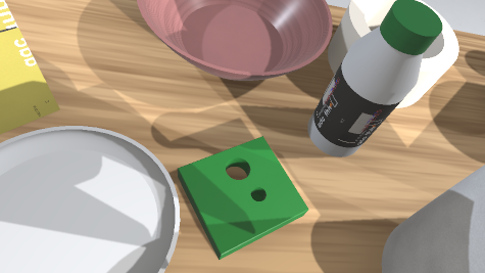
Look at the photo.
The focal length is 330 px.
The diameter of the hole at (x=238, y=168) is 1.7 cm.
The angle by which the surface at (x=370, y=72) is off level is 65 degrees.
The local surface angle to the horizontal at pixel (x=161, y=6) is 51 degrees.
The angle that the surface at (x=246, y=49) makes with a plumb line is 90 degrees.
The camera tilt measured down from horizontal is 56 degrees.
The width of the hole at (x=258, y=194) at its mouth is 1.0 cm.
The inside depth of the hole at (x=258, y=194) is 1.1 cm.
